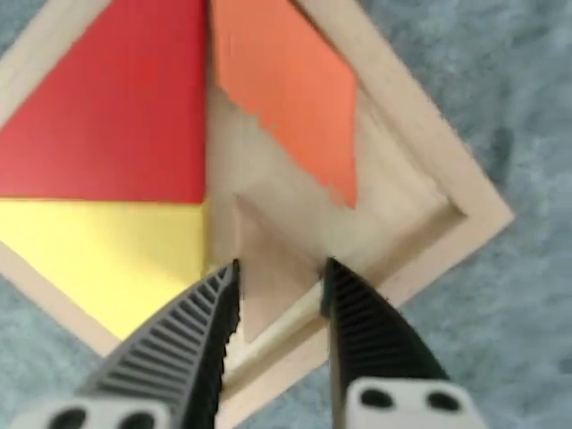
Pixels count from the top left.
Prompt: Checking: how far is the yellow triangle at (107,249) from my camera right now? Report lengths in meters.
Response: 0.120 m.

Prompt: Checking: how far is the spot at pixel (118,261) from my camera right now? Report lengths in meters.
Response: 0.121 m.

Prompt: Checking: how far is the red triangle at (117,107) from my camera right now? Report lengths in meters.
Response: 0.107 m.

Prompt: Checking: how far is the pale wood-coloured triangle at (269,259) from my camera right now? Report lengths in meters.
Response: 0.128 m.

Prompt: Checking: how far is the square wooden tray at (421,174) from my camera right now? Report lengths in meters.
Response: 0.115 m.

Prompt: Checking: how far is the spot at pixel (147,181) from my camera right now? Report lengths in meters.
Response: 0.113 m.

